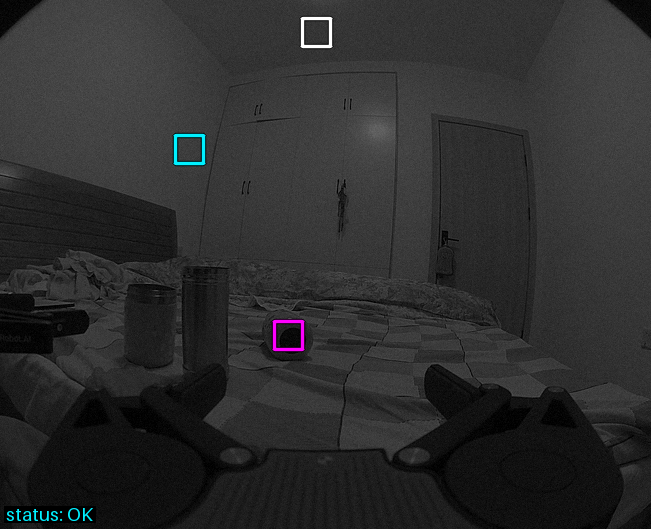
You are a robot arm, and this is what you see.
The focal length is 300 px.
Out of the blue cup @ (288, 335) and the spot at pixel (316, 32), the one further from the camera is the spot at pixel (316, 32).
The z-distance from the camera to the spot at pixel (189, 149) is 2.38 m.
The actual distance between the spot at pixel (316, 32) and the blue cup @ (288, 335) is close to 2.76 m.
